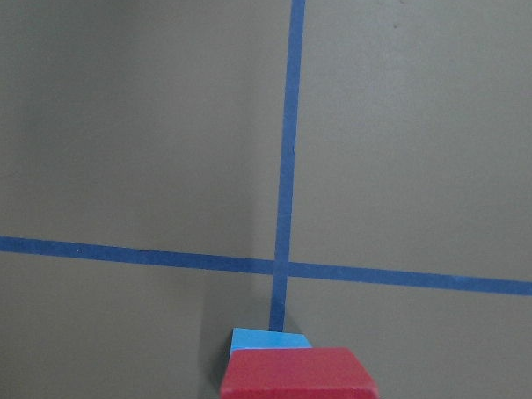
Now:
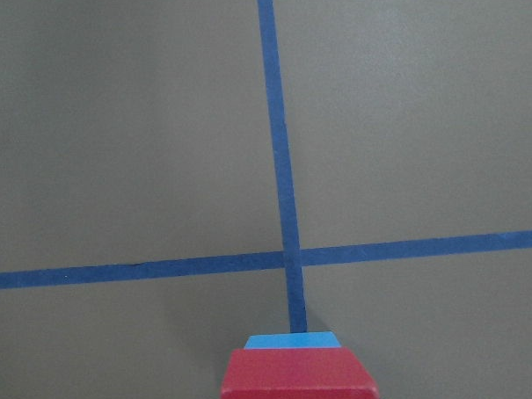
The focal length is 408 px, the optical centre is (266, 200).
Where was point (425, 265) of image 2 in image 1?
[390, 292]
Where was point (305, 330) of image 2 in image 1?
[281, 330]
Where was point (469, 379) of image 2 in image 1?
[409, 392]
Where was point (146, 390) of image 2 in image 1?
[134, 362]
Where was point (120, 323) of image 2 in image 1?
[120, 300]
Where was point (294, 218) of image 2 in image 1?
[287, 234]
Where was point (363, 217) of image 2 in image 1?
[346, 243]
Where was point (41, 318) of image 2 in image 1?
[49, 285]
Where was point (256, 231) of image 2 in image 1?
[253, 239]
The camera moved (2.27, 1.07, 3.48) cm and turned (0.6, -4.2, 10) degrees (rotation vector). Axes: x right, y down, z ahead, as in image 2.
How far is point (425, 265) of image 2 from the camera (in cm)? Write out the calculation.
Same point in image 1: (390, 292)
Lens distortion: small
Without the rotation = (390, 292) rotated by (-0.6, 4.2, -10) degrees = (439, 273)
Shift in x = 439 - 425 = 14 px
Pixels from centre = 439 - 266 = 173 px
Depth = (focal length × move right - pixels from centre × move ahead) / shift = (408 × 2.27 - 173 × 3.48) / 14 = (926.16 - 602.04) / 14 = 324.12 / 14 = 23.2 cm
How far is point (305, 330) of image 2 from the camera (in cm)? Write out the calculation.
Same point in image 1: (281, 330)
Lens distortion: small
Without the rotation = (281, 330) rotated by (-0.6, 4.2, -10) degrees = (334, 328)
Shift in x = 334 - 305 = 29 px
Pixels from centre = 334 - 266 = 68 px
Depth = (focal length × move right - pixels from centre × move ahead) / shift = (408 × 2.27 - 68 × 3.48) / 29 = (926.16 - 236.64) / 29 = 689.52 / 29 = 23.8 cm
